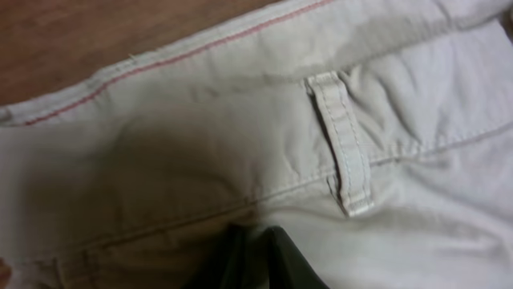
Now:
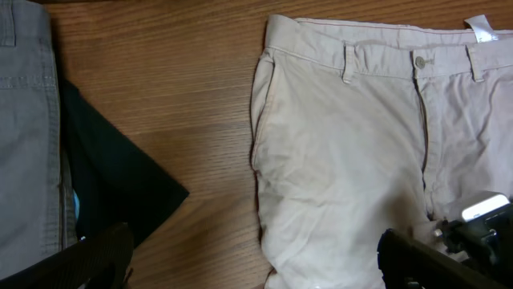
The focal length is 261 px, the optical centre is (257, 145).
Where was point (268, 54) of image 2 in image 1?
out of view
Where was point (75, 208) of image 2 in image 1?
out of view
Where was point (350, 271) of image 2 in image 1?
out of view
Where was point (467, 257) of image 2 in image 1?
out of view
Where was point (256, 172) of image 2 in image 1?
out of view
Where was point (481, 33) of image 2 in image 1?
out of view
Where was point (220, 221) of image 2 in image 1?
out of view
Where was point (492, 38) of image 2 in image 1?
out of view
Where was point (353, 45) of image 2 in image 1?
out of view
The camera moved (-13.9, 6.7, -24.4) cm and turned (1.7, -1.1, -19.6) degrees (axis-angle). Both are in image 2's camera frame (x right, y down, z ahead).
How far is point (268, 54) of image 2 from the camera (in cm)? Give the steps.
Match in image 1: out of view, so can't triangulate
Depth by eye: about 32.8 cm
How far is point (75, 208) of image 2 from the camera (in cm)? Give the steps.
Match in image 1: out of view, so can't triangulate
Depth by eye: about 28.1 cm
